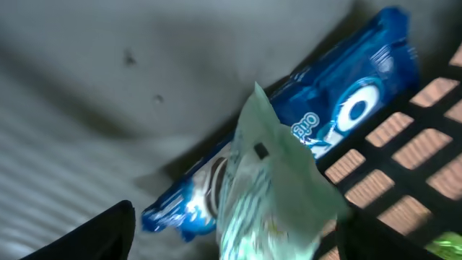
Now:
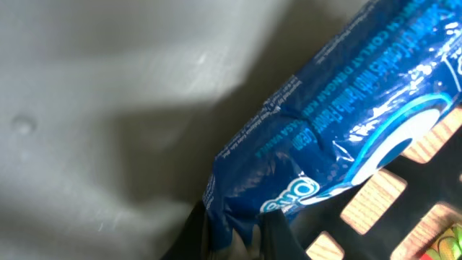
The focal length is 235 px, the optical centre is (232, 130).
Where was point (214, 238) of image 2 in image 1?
on the gripper
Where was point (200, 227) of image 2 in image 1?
on the gripper
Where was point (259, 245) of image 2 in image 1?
on the gripper
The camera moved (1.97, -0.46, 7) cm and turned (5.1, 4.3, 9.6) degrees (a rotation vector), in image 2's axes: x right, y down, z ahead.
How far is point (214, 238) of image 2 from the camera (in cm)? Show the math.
Same point in image 1: it moves with the camera, so can't triangulate
Depth ≈ 6.5 cm
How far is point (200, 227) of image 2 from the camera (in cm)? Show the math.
Same point in image 1: it moves with the camera, so can't triangulate
Depth ≈ 6.9 cm
